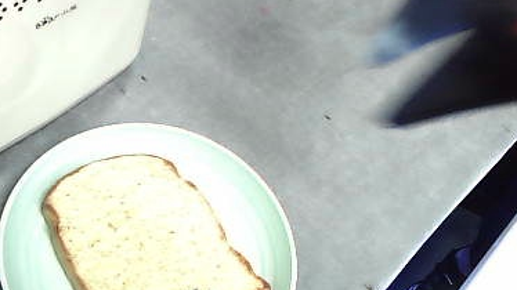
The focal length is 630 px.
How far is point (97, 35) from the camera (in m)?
0.429
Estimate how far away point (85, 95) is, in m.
0.479
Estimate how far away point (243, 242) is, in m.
0.453
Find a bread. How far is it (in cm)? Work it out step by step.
Position in the image: (138, 236)
Endpoints: (71, 281), (214, 214)
Span in pixels = sqrt((214 - 71)^2 + (281 - 214)^2) = 158 px
True span: about 11.3 cm
Depth = focal length * true span / span in pixels = 630 * 11.3 / 158 = 45.1 cm
